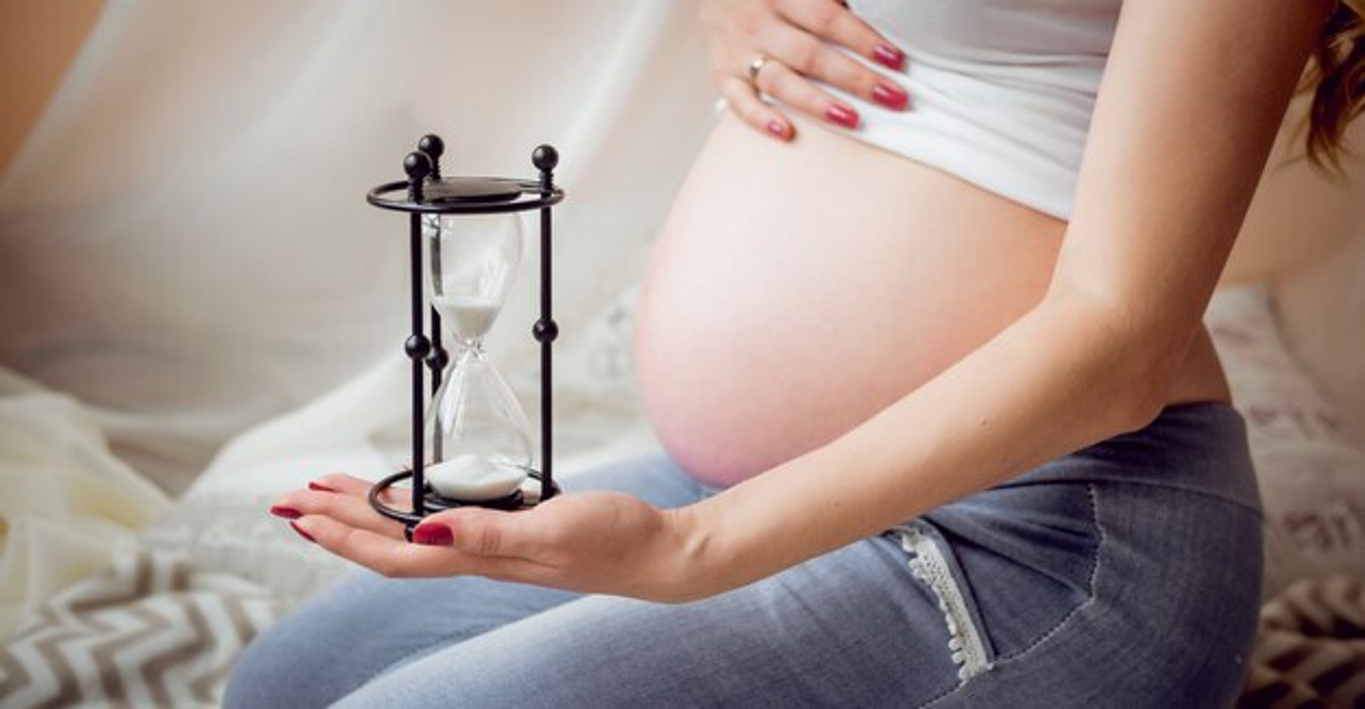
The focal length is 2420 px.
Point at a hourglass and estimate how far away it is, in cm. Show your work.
Location: (465, 315)
Endpoints: (435, 136), (469, 502)
Apparent span = √((469 − 435)² + (502 − 136)²) = 368 px
Physical span ≈ 15.3 cm
Distance = focal length × physical span / apparent span = 2420 × 15.3 / 368 = 100.6 cm
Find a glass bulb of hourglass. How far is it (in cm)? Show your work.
Location: (472, 380)
Endpoints: (472, 217), (476, 500)
Apparent span = √((476 − 472)² + (500 − 217)²) = 283 px
Physical span ≈ 11.8 cm
Distance = focal length × physical span / apparent span = 2420 × 11.8 / 283 = 100.9 cm
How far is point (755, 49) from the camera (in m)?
1.236
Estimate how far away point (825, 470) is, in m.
1.001
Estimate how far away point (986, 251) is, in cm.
110.6
